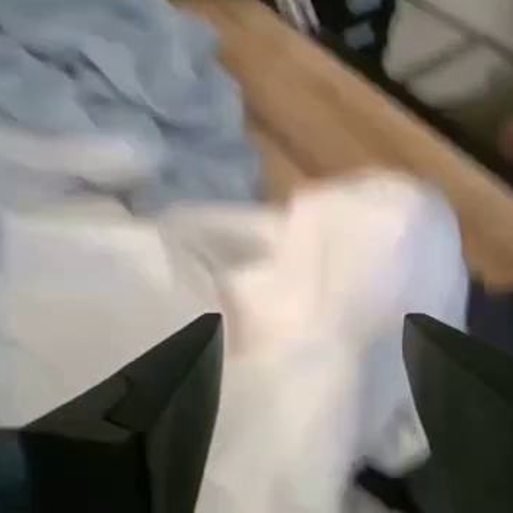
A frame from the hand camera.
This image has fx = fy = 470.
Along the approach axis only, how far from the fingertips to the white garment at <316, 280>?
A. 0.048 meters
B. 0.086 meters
A
